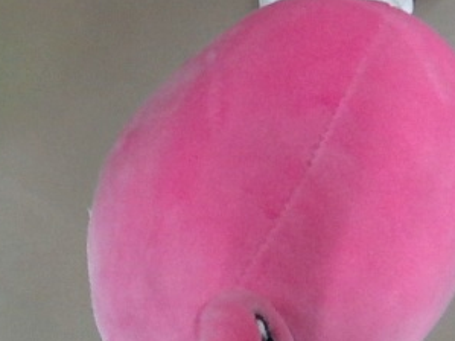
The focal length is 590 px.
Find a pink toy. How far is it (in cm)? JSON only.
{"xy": [297, 183], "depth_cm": 16.2}
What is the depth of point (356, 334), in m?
0.162
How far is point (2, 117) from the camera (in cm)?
66.5
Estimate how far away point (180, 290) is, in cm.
14.8
